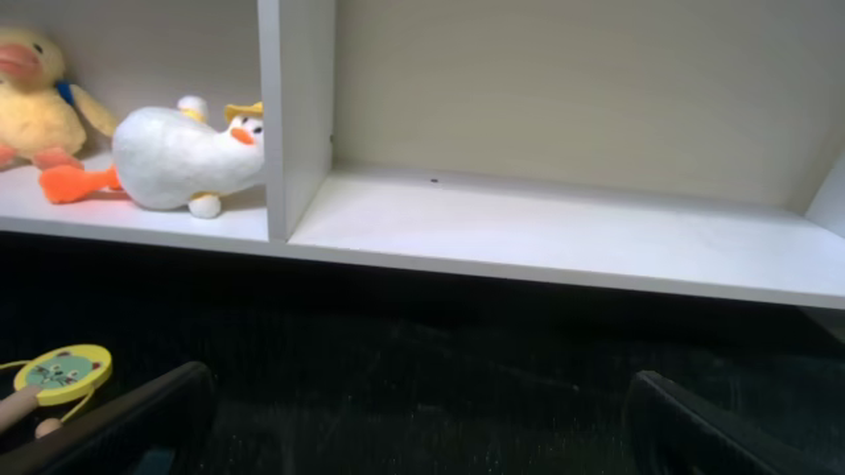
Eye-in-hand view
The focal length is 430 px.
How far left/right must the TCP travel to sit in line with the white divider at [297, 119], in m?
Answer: Left 0.090 metres
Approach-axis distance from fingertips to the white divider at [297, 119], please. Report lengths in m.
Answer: Approx. 0.235 metres
